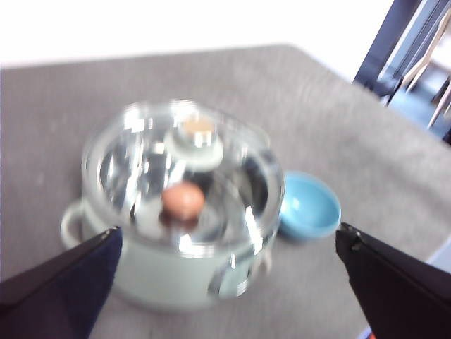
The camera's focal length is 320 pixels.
In the wrist camera image, the vertical offset of the steamer at 177,276 from the gripper's pointing line is 14.7 cm down.
The left/right gap between the gripper fingers and the steamer at 177,276 measures 5.5 cm left.
The approach-axis offset between the TCP and the steamer at 177,276 is 15.6 cm.
